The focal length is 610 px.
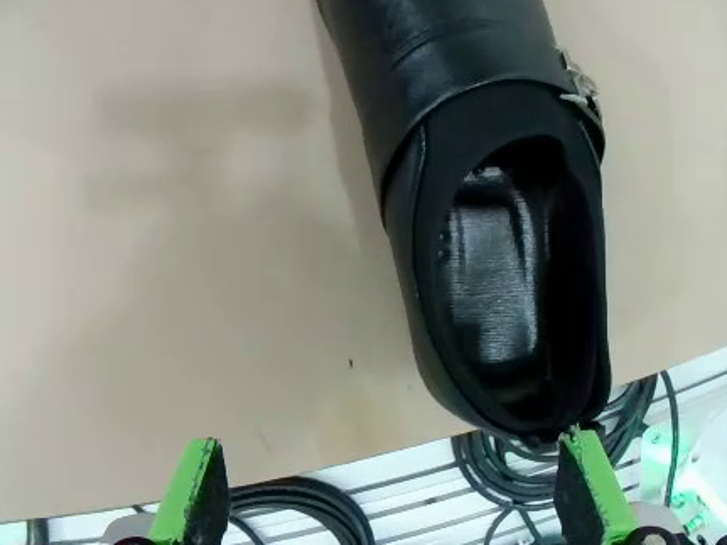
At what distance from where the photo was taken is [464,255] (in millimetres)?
190

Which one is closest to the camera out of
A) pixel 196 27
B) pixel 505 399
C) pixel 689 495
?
pixel 505 399

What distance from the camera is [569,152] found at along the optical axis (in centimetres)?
16.9

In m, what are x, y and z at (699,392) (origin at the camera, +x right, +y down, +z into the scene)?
(0.303, 0.107, 0.486)

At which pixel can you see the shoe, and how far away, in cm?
[461,125], 16.3 cm

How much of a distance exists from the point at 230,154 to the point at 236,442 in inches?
5.16

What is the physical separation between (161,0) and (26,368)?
0.17 metres

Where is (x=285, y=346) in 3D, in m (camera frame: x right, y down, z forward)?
(-0.034, 0.032, 0.265)

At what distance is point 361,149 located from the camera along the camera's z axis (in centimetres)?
24.9

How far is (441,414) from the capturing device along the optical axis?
286 mm

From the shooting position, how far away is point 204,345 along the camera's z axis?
25.8 centimetres

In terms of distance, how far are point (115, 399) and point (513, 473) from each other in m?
0.33

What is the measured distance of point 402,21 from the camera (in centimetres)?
17.7

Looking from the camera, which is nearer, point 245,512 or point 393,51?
point 393,51

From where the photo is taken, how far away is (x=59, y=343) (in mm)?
247

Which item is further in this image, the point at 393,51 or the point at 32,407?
the point at 32,407

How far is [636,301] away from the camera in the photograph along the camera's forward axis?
28.9 cm

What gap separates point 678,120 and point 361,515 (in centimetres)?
36.1
